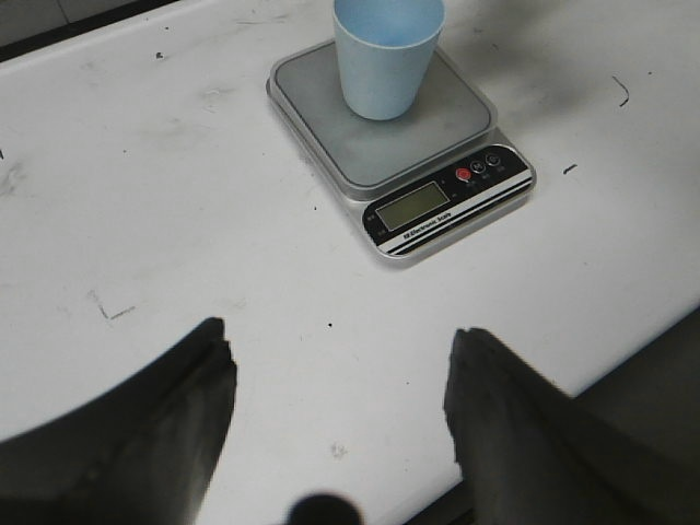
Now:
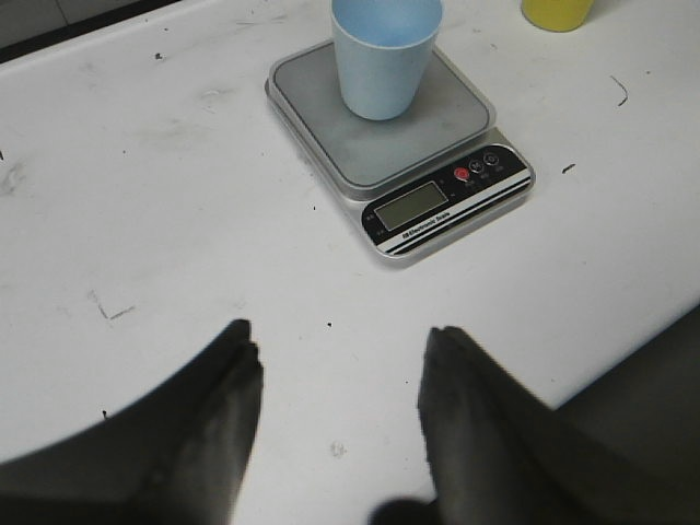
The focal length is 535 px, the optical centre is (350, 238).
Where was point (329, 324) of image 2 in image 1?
[330, 324]
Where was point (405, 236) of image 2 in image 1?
[406, 237]
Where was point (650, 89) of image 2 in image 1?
[651, 89]
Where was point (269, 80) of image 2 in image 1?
[270, 79]
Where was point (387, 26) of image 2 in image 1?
[389, 26]
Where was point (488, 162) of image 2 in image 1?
[489, 162]
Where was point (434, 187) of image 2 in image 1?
[436, 187]
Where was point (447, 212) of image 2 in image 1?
[449, 213]
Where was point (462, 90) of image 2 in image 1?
[463, 90]
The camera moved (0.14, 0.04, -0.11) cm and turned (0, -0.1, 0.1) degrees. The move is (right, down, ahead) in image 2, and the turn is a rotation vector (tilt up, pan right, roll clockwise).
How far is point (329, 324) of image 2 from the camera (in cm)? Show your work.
In image 1: (330, 324)
Lens distortion: small
Without the rotation = (330, 324) rotated by (0, 0.1, -0.1) degrees = (331, 324)
Parallax in x = 331 - 329 = 2 px, too small to triangulate
Depth by eye ~ 37.8 cm
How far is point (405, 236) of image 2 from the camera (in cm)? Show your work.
In image 1: (406, 237)
Lens distortion: small
Without the rotation = (406, 237) rotated by (0, 0.1, -0.1) degrees = (407, 237)
Parallax in x = 407 - 405 = 2 px, too small to triangulate
Depth by eye ~ 38.7 cm
